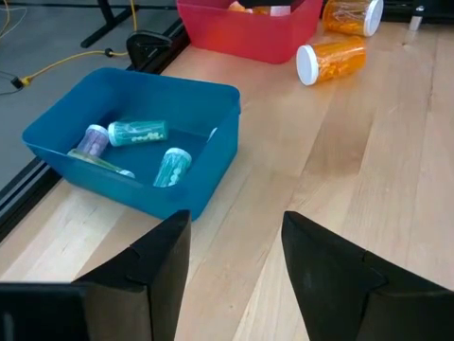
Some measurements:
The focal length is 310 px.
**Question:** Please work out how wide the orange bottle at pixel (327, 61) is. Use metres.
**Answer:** 0.040 m

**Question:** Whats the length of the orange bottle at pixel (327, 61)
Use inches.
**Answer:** 3.1 in

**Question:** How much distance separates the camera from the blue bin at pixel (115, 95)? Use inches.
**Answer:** 14.4 in

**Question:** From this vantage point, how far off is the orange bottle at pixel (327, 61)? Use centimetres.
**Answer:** 34.8 cm

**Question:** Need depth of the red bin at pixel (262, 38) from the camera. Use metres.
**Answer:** 0.400 m

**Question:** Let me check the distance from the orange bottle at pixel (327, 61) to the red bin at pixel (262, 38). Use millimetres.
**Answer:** 97 mm

